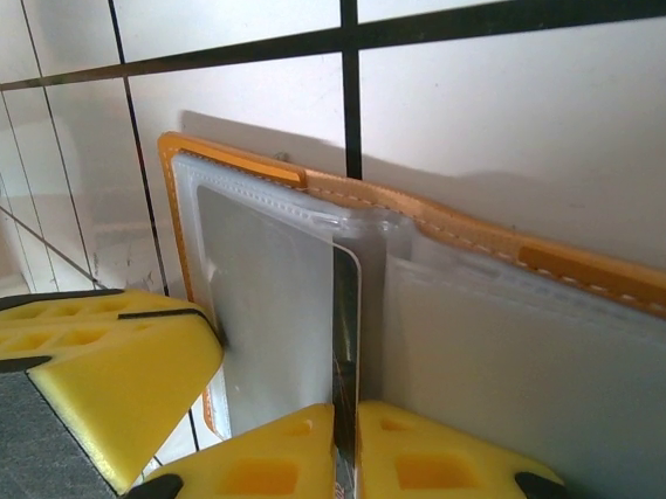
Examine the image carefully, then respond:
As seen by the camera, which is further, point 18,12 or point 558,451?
point 18,12

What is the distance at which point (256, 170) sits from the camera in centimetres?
9.8

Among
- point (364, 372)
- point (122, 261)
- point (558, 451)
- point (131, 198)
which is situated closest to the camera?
point (558, 451)

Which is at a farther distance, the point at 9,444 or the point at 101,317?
the point at 101,317

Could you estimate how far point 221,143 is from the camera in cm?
11.6

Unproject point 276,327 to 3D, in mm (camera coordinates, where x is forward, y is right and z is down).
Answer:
(100, -12, 17)

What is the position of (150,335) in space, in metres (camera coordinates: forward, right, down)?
(0.110, -0.044, 0.021)

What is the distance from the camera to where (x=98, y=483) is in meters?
0.10

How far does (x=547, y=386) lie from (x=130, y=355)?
0.09 meters

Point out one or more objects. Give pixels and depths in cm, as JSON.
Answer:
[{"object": "credit card", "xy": [347, 321], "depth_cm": 8.2}]

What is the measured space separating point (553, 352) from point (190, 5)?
10.7 centimetres

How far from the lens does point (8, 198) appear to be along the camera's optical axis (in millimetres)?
377

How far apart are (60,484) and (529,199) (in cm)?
11.2

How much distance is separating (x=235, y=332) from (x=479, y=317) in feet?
0.22

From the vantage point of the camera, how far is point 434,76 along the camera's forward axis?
2.67 inches

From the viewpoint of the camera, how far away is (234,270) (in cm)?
10.7

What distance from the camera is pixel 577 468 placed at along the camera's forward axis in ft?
0.21

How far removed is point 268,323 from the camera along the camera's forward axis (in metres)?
0.10
